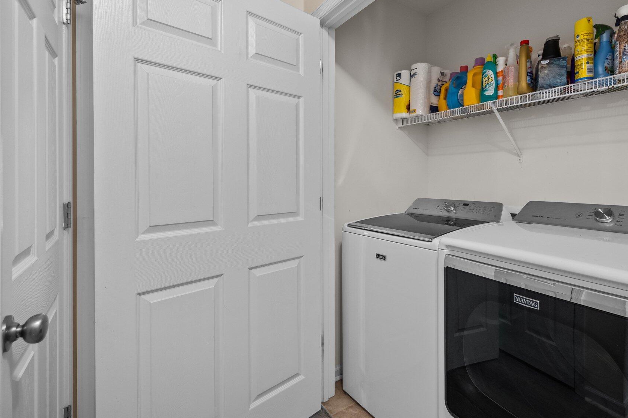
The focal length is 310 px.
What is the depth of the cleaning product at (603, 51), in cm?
130.1
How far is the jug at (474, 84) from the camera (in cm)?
177.1
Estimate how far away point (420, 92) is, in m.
1.95
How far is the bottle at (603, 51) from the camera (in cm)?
130.1
